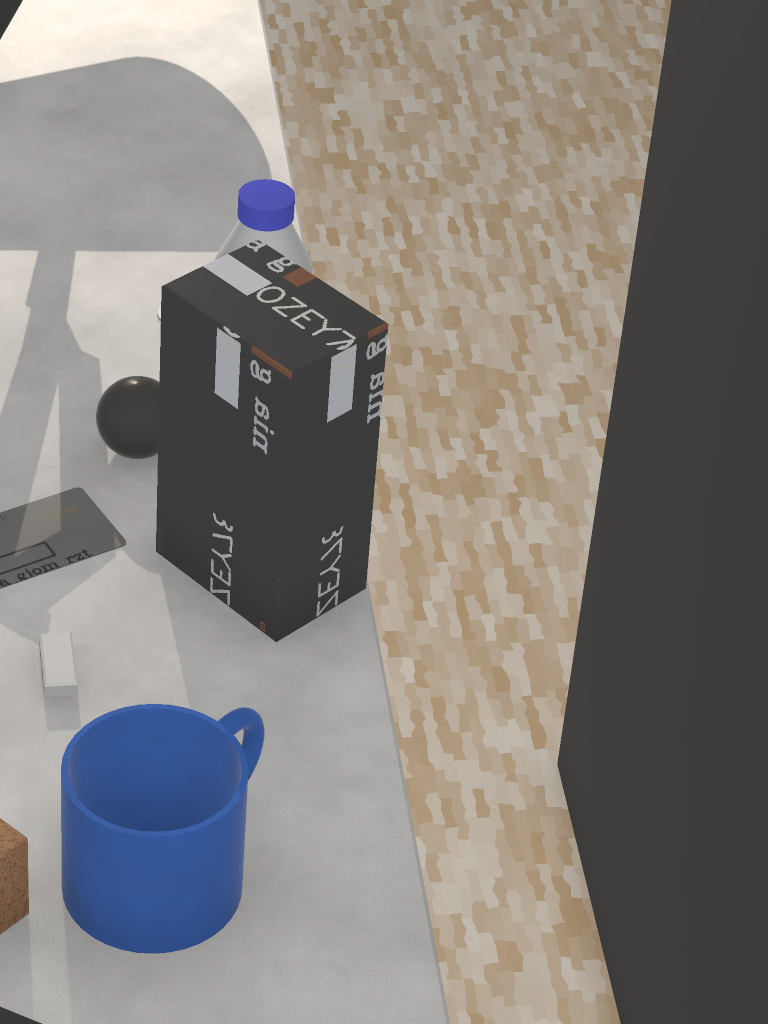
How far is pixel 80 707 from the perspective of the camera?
1.40m

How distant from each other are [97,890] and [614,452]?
4.063 feet

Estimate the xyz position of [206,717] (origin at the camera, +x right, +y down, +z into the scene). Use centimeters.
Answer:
(-8.1, 9.4, 129.5)

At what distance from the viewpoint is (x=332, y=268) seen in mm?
3339

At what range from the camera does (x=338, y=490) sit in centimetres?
141.9

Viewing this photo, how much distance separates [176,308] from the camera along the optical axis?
1.39m

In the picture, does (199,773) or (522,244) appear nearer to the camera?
(199,773)

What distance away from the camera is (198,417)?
141.3 cm

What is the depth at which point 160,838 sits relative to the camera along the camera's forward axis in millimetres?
1237

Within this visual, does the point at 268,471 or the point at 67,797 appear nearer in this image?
the point at 67,797

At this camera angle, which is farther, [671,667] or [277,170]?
[671,667]

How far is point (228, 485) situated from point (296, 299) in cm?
10.3

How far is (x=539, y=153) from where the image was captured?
3562 millimetres

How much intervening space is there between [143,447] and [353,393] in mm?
189

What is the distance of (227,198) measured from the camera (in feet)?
5.77

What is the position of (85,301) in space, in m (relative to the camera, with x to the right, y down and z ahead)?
(-0.175, -0.123, 1.665)

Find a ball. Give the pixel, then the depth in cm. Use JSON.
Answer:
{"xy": [130, 417], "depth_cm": 152.5}

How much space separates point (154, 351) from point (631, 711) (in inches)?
34.88
